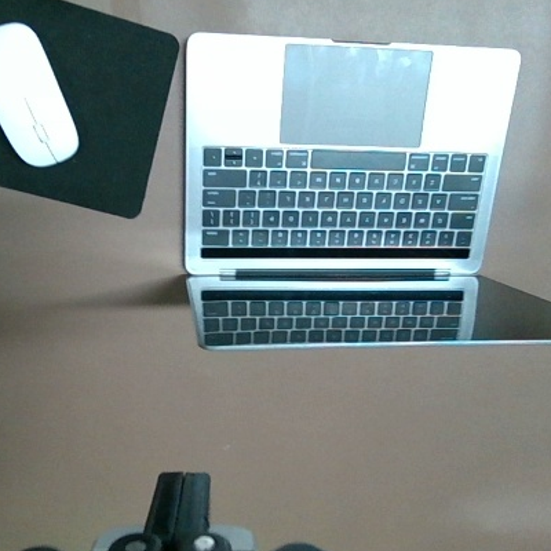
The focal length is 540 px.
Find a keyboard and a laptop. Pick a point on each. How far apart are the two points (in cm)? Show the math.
Keyboard: pixel (266, 199), depth ≈ 49.7 cm
Laptop: pixel (343, 159), depth ≈ 49.2 cm
Gap across the image ≈ 8.0 cm
Depth gap = 49.7 − 49.2 = 0.5 cm
Straight-line distance = √(gap across the image² + depth gap²) = √(8.0² + 0.5²) = 8.0 cm
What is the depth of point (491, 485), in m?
0.647
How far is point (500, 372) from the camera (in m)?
0.595
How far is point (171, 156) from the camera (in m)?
0.480
